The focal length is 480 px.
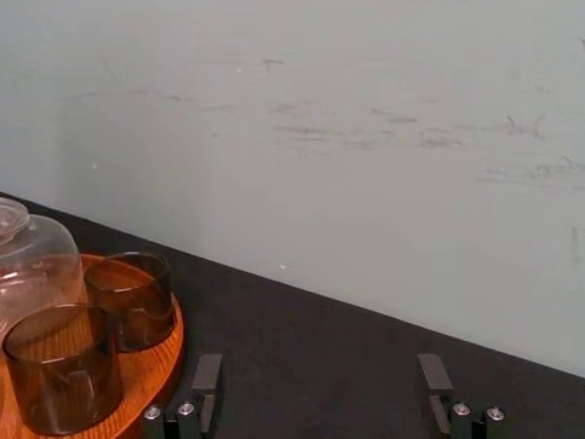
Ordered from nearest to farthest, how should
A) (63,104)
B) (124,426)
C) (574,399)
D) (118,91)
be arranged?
(124,426)
(574,399)
(118,91)
(63,104)

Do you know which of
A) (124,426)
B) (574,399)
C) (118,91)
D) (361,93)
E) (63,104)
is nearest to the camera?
(124,426)

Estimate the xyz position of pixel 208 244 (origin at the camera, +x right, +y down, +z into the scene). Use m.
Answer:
(-0.097, 0.030, 0.555)

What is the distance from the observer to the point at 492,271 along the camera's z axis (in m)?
0.390

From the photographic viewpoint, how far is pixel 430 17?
35.7 centimetres

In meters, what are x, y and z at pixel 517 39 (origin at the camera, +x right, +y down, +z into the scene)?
(0.159, -0.127, 0.332)

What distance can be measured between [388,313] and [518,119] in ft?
0.689

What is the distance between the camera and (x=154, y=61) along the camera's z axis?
0.517 metres

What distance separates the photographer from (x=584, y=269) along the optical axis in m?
0.353

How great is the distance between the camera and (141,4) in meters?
0.504

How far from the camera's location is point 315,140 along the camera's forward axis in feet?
1.448

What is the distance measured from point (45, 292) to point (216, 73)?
0.840 ft

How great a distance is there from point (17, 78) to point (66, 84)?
10.5 centimetres

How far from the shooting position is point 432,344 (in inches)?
15.85

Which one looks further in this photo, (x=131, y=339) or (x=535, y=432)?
(x=131, y=339)

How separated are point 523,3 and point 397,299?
0.857 ft

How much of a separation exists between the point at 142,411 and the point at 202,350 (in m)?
0.089

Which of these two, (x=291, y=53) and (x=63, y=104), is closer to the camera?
(x=291, y=53)

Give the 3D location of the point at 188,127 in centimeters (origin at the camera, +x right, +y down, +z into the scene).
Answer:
(-11.2, -9.9, 51.9)

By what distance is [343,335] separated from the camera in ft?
1.354

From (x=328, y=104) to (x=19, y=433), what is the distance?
338 mm

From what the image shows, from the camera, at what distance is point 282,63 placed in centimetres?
43.5

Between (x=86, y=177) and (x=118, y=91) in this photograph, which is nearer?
(x=118, y=91)
